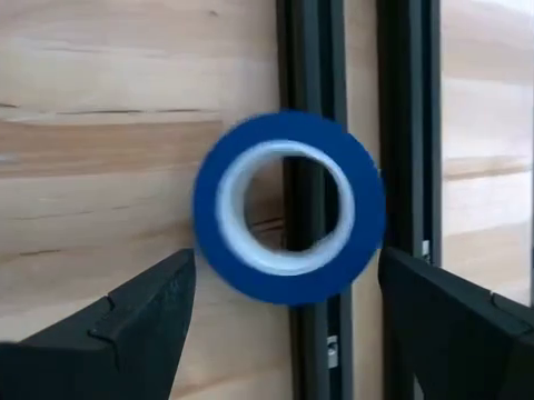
end effector advance needed to reach the blue tape roll @ x=288, y=208: 0.051 m.
